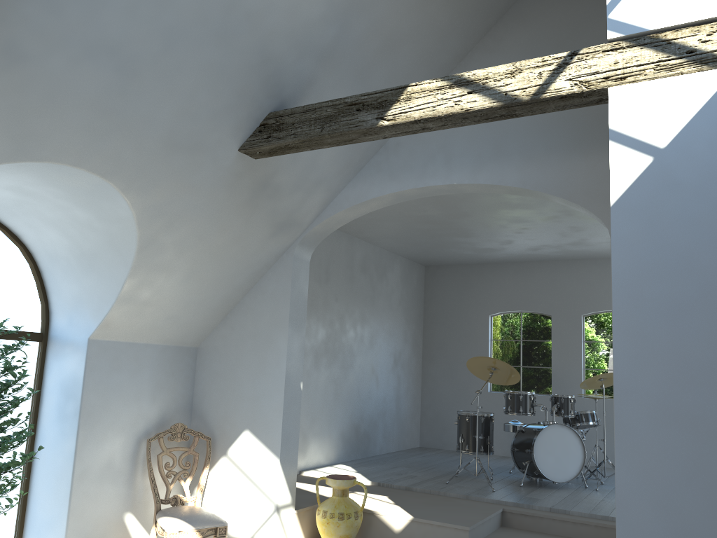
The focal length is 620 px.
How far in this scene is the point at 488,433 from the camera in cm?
725

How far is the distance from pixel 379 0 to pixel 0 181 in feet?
8.68

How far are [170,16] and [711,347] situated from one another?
3023 millimetres

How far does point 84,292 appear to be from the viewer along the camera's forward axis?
188 inches

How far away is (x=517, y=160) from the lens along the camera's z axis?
4.53 meters

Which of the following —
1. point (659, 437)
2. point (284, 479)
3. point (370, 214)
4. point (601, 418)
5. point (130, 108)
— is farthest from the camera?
point (601, 418)

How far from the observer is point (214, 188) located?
14.2 ft

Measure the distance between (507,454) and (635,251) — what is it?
709 centimetres

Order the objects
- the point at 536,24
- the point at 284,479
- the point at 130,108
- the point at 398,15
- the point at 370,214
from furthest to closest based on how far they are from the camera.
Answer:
1. the point at 370,214
2. the point at 284,479
3. the point at 536,24
4. the point at 398,15
5. the point at 130,108

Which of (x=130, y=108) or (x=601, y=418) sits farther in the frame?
(x=601, y=418)

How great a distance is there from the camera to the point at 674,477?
2625mm

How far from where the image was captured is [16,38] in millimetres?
2862

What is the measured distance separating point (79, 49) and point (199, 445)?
364 centimetres

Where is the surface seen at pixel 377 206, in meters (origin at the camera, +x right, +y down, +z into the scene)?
(0.16, -0.53, 5.28)

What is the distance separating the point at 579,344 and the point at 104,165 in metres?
7.34

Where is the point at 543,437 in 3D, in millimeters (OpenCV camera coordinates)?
(2013, 1837, 6773)

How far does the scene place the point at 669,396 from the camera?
8.80 feet

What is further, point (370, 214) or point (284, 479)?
point (370, 214)

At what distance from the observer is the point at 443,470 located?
7627 millimetres

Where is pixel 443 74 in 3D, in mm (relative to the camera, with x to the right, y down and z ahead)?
(670, -1529, 4887)

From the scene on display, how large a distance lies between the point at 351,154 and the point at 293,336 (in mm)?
1628

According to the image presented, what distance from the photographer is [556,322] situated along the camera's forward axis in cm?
924

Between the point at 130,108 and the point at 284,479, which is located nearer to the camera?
the point at 130,108
